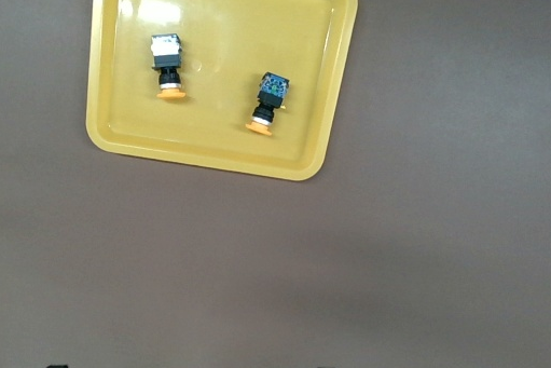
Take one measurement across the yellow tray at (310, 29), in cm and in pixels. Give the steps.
Actual span ≈ 33.6 cm
Edges: (90, 43), (342, 80)
Span in pixels = √((342 - 90)² + (80 - 43)²) = 255 px
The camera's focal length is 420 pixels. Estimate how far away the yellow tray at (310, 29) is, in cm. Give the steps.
Depth = focal length · actual span / span in pixels = 420 · 33.6 / 255 = 55.3 cm
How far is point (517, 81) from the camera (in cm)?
57.1
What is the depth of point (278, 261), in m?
0.657
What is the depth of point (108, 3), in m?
0.540
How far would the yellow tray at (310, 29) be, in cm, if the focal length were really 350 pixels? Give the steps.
Depth = focal length · actual span / span in pixels = 350 · 33.6 / 255 = 46.1 cm
